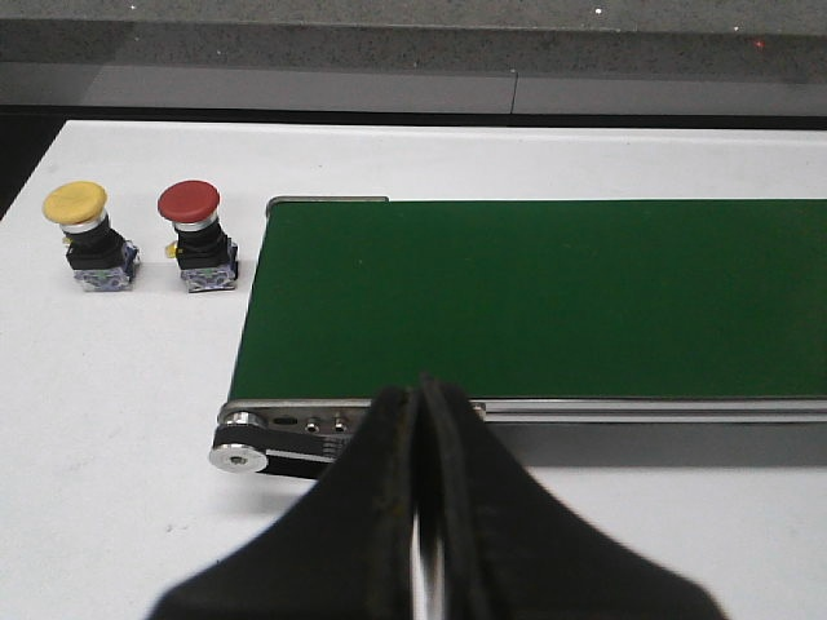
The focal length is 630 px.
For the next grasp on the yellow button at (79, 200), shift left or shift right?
Left, no doubt.
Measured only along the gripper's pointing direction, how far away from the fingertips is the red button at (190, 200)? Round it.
I'd say 12 inches.
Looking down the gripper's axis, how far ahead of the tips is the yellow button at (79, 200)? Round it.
About 12 inches.
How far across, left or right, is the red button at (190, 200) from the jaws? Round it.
Maybe 5 inches to the left.
